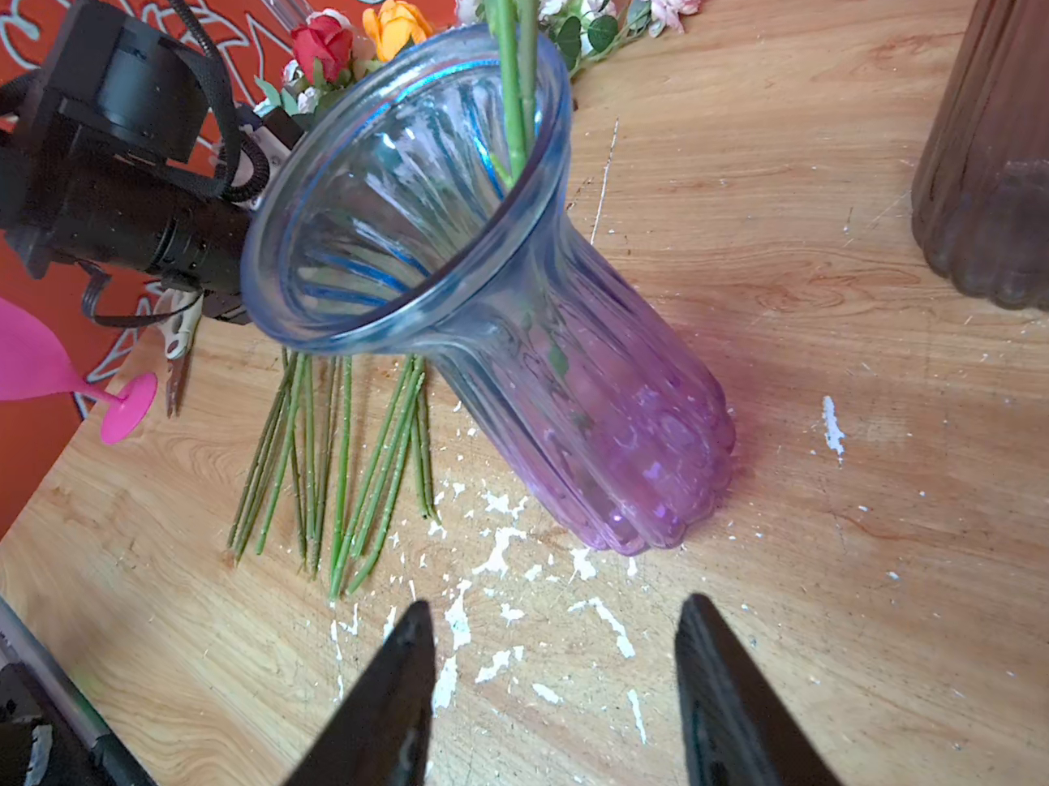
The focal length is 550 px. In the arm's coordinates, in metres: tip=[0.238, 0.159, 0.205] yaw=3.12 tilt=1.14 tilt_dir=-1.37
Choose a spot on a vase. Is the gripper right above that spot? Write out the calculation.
Vase: at (396, 255)
Going straight down, the gripper lands at: (756, 696)
Gap right in the picture ≈ -0.062 m
Gap up in the picture ≈ 0.106 m
Picture right, in the arm's axes = (cos(yaw), sin(yaw)) = (cos(3.12), sin(3.12)) = (-1.000, 0.022)
Picture up, in the arm's axes = (-sin(yaw), cos(yaw)) = (-0.022, -1.000)
Move = gap right × picture right + gap up × picture up = -0.062 × (-1.000, 0.022) + 0.106 × (-0.022, -1.000) = (0.060, -0.107) m
Goal = tip + move = (0.238, 0.159) + (0.060, -0.107) = (0.298, 0.052) m
Distance to move = √(0.060² + (-0.107)²) = 0.123 m
Lined up (within 0.02 m)? 0.123 ≥ 0.02, so no
